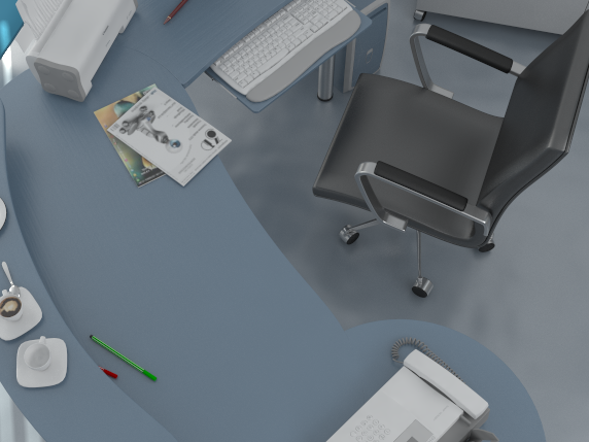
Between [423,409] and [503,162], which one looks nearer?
[423,409]

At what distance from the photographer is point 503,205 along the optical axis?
2.61m

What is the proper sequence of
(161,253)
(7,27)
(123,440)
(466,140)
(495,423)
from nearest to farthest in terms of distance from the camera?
(123,440) < (495,423) < (161,253) < (466,140) < (7,27)

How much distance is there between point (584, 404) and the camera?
2987mm

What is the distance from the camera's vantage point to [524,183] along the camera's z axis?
2490 millimetres

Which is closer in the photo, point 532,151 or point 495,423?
point 495,423

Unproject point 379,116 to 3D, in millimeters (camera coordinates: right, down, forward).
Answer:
(271, -335, 2990)

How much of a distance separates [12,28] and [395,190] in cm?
152

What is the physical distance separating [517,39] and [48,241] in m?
2.18

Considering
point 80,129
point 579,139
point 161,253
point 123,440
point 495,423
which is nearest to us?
point 123,440

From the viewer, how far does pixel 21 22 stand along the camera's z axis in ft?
10.8

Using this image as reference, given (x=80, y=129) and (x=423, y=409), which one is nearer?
(x=423, y=409)

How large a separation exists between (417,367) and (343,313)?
987 mm

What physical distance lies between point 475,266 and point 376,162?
0.59 m

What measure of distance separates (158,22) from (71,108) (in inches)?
15.8

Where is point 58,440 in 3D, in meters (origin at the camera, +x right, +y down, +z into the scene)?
(-0.53, 0.49, 1.99)

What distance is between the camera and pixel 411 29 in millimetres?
3764

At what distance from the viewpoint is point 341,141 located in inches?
116

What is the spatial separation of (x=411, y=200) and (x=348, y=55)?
78 cm

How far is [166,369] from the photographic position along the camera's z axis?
2.23m

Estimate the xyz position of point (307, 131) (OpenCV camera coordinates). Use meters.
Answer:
(0.05, -0.34, 3.51)

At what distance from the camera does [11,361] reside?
82.0 inches

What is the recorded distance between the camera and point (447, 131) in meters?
3.00
